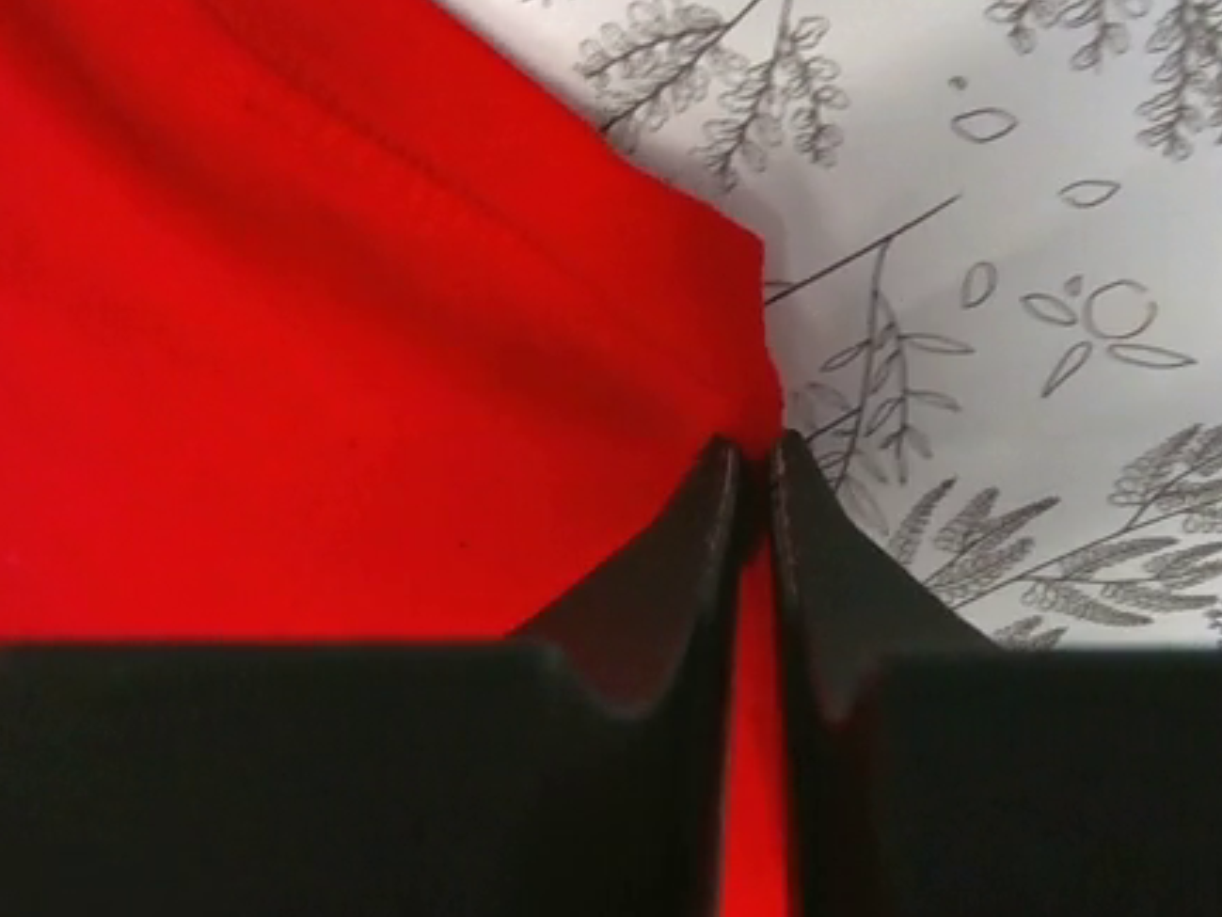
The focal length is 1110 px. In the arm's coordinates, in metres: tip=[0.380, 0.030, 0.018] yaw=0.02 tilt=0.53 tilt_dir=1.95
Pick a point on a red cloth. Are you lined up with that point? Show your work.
Red cloth: at (277, 328)
Going straight down, the gripper lands at: (761, 442)
Offset right in the picture ≈ -0.071 m
Offset up in the picture ≈ 0.013 m
Picture right, in the arm's axes = (cos(yaw), sin(yaw)) = (cos(0.02), sin(0.02)) = (1.000, 0.020)
Picture up, in the arm's axes = (-sin(yaw), cos(yaw)) = (-0.020, 1.000)
Move = offset right · picture right + offset up · picture up = -0.071 · (1.000, 0.020) + 0.013 · (-0.020, 1.000) = (-0.071, 0.012) m
Goal = tip + move = (0.380, 0.030) + (-0.071, 0.012) = (0.309, 0.042) m
Distance to move = √((-0.071)² + 0.012²) = 0.072 m
Lined up (within 0.02 m)? 0.072 ≥ 0.02, so no
